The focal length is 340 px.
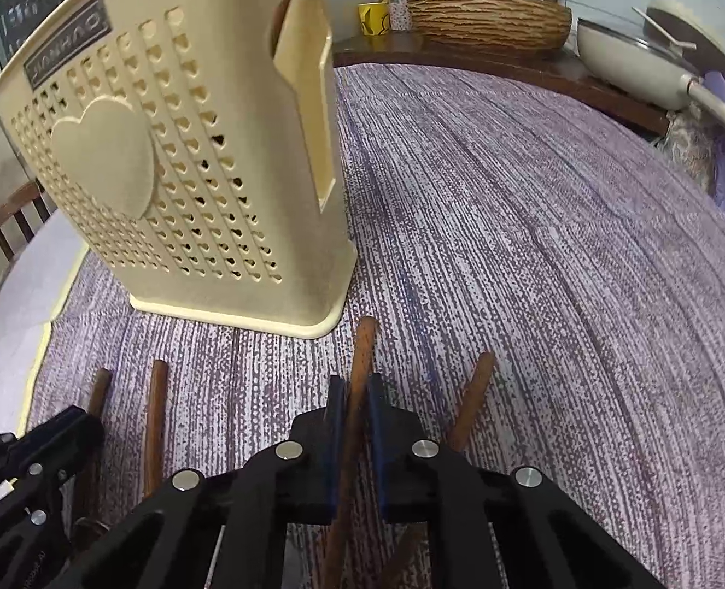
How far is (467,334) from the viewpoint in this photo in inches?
5.50

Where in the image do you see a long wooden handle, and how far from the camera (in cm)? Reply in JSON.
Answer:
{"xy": [364, 340], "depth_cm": 13.9}

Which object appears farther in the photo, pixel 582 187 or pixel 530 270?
pixel 582 187

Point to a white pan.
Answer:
[637,66]

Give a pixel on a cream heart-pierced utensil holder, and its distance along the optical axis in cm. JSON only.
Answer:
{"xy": [177, 192], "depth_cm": 9.1}

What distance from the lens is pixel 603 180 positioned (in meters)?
0.211

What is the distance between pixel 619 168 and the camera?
223 mm

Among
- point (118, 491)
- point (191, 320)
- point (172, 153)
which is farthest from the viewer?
point (191, 320)

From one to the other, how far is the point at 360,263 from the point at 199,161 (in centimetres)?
10.3

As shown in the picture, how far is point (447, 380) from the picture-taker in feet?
0.419

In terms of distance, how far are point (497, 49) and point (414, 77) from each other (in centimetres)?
28.6

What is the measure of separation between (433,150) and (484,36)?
1.565 feet

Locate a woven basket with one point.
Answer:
[489,17]

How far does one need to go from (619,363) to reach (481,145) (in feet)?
0.652

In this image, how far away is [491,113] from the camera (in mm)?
288

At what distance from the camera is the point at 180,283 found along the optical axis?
0.136 metres

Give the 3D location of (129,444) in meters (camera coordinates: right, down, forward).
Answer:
(-0.106, 0.069, 0.115)

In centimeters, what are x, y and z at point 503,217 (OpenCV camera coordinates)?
(8.5, -4.7, 18.7)

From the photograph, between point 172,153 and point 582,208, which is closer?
point 172,153

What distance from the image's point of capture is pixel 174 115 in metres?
0.067

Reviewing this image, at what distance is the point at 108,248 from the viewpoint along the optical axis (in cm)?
12.6
